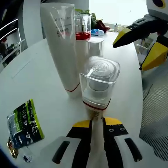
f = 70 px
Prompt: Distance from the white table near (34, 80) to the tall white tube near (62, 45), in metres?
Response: I'd say 0.221 metres.

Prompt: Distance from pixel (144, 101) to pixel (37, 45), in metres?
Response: I'd say 0.960 metres.

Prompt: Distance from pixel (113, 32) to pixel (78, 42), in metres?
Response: I'd say 1.143 metres.

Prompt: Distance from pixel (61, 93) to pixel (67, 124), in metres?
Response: I'd say 0.081 metres.

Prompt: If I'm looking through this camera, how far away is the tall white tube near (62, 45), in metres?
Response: That's 0.085 metres.

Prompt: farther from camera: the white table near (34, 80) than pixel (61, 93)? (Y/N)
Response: Y.

